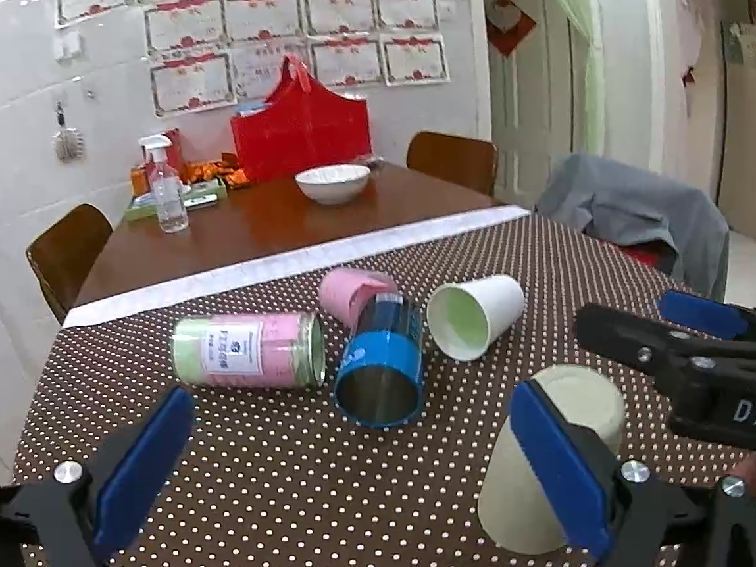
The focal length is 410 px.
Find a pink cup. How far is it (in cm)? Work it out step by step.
Position in the image: (347, 289)
Edge pixels: (328, 311), (375, 272)
Apparent size = sqrt((375 - 328)^2 + (311 - 272)^2) = 61 px
Actual size: about 6.5 cm
Distance = focal length * actual size / apparent size = 410 * 6.5 / 61 = 43.7 cm
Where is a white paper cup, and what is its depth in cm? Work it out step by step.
Position in the image: (468, 316)
Edge pixels: (437, 344), (505, 275)
Apparent size = sqrt((505 - 437)^2 + (344 - 275)^2) = 97 px
Actual size: about 9.8 cm
Distance = focal length * actual size / apparent size = 410 * 9.8 / 97 = 41.4 cm
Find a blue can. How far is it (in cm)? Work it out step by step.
Position in the image: (379, 372)
Edge pixels: (342, 361), (421, 360)
Apparent size = sqrt((421 - 342)^2 + (361 - 360)^2) = 79 px
Actual size: about 6.2 cm
Distance = focal length * actual size / apparent size = 410 * 6.2 / 79 = 32.2 cm
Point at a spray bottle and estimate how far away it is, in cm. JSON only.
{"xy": [164, 179], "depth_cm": 81.3}
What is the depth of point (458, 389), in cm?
34.3
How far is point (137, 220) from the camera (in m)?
0.972
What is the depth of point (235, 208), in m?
0.939
